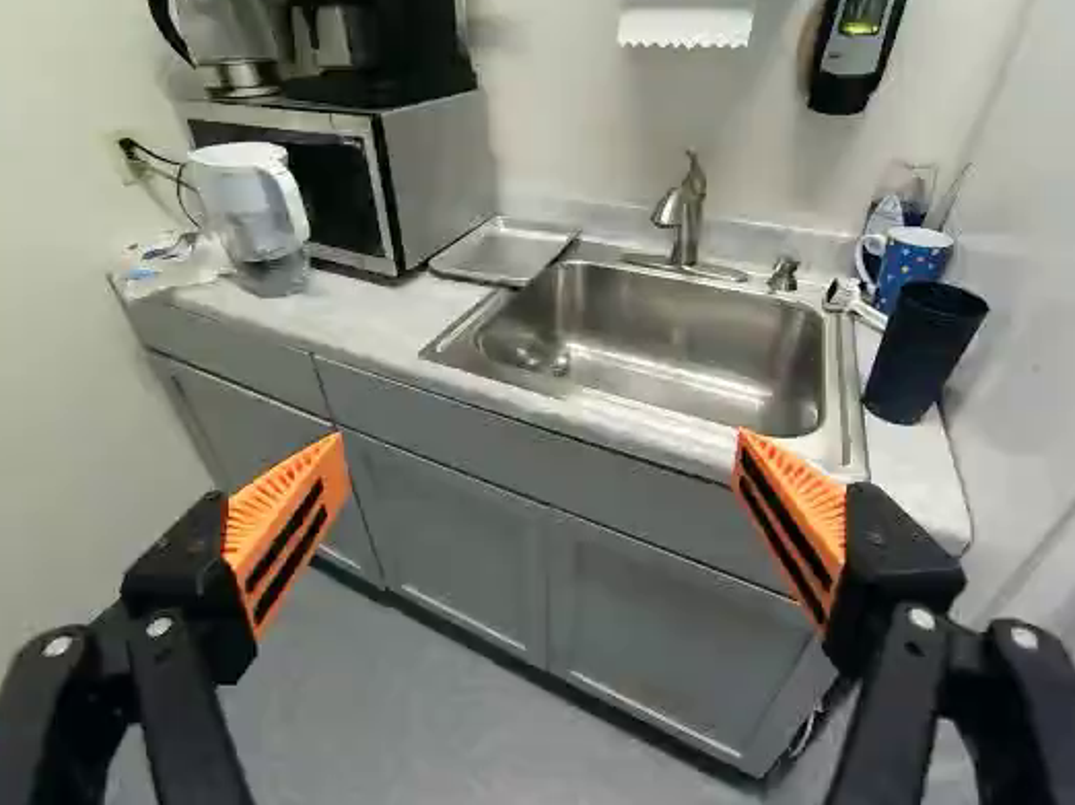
If the microwave at (396, 182) is the reference, is the black cup closer to the camera or farther away?
Answer: closer
In the frame, is the faucet to the right or to the left of the shallow metal tray at (505, 250)?
Answer: right
The microwave at (396, 182) is where the blue dotted mug has to end up. Which way does it move, left or right?
Answer: left
